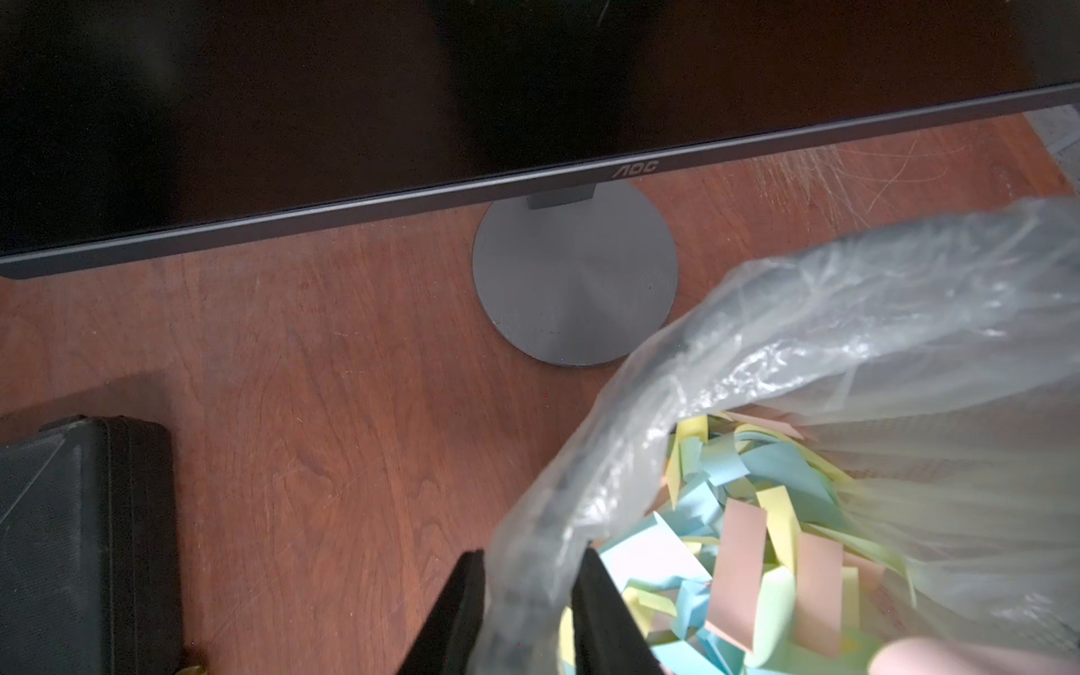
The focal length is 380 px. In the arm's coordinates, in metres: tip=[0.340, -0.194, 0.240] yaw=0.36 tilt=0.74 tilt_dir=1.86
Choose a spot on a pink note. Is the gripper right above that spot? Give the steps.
Pink note: at (740, 552)
Spot straight below the gripper: (534, 554)
Gap right in the picture: about 0.107 m
Gap up in the picture: about -0.020 m
Picture right, in the arm's axes = (cos(yaw), sin(yaw)) = (cos(0.36), sin(0.36)) = (0.936, 0.352)
Picture up, in the arm's axes = (-sin(yaw), cos(yaw)) = (-0.352, 0.936)
Move = gap right * picture right + gap up * picture up = 0.107 * (0.936, 0.352) + (-0.020) * (-0.352, 0.936) = (0.107, 0.019) m
New position = tip + move = (0.340, -0.194) + (0.107, 0.019) = (0.447, -0.175) m
Length of the move = sqrt(0.107^2 + 0.019^2) = 0.109 m
Lined up (within 0.02 m)? 0.109 >= 0.02, so no
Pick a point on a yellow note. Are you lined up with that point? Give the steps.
Yellow note: at (774, 500)
Spot straight below the gripper: (534, 554)
Gap right in the picture: about 0.129 m
Gap up in the picture: about 0.002 m
Picture right, in the arm's axes = (cos(yaw), sin(yaw)) = (cos(0.36), sin(0.36)) = (0.936, 0.352)
Picture up, in the arm's axes = (-sin(yaw), cos(yaw)) = (-0.352, 0.936)
Move = gap right * picture right + gap up * picture up = 0.129 * (0.936, 0.352) + 0.002 * (-0.352, 0.936) = (0.120, 0.047) m
New position = tip + move = (0.340, -0.194) + (0.120, 0.047) = (0.460, -0.147) m
Length of the move = sqrt(0.120^2 + 0.047^2) = 0.129 m
Lined up (within 0.02 m)? 0.129 >= 0.02, so no
